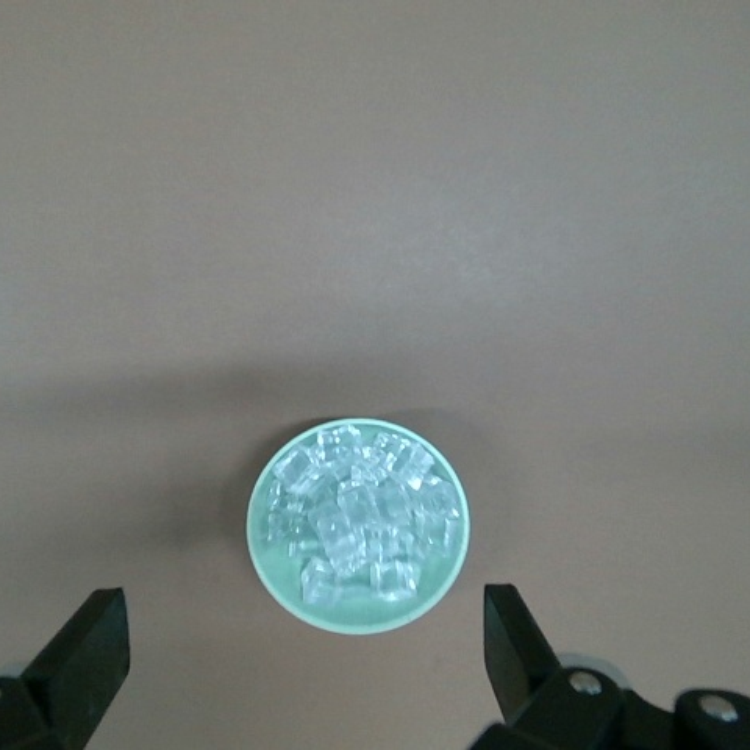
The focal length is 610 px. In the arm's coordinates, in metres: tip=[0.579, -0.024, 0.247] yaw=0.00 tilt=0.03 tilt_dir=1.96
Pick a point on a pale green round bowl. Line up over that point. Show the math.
Pale green round bowl: pixel (367, 616)
Spot straight below the gripper: (328, 446)
Gap right in the picture: about 0.023 m
Gap up in the picture: about -0.111 m
Picture right, in the arm's axes = (cos(yaw), sin(yaw)) = (cos(0.00), sin(0.00)) = (1.000, 0.000)
Picture up, in the arm's axes = (-sin(yaw), cos(yaw)) = (0.000, 1.000)
Move = gap right * picture right + gap up * picture up = 0.023 * (1.000, 0.000) + (-0.111) * (0.000, 1.000) = (0.023, -0.111) m
New position = tip + move = (0.579, -0.024) + (0.023, -0.111) = (0.602, -0.135) m
Distance to move = sqrt(0.023^2 + (-0.111)^2) = 0.113 m
Lined up to begin with (within 0.02 m)? 0.113 >= 0.02, so no
